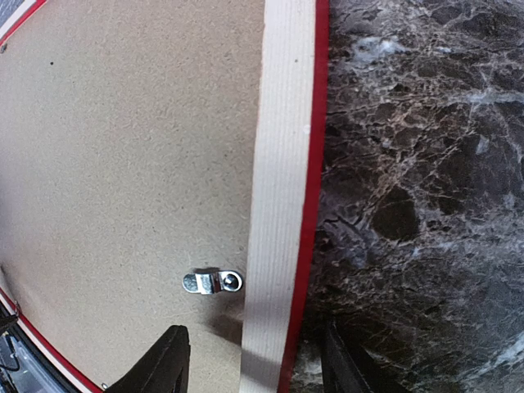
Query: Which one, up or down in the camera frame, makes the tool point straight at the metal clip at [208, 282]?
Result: Up.
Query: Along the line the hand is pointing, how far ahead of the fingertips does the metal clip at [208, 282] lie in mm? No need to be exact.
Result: 13 mm.
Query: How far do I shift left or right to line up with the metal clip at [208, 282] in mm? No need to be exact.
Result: Left by 17 mm.
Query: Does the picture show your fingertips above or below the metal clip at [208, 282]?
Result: Below.
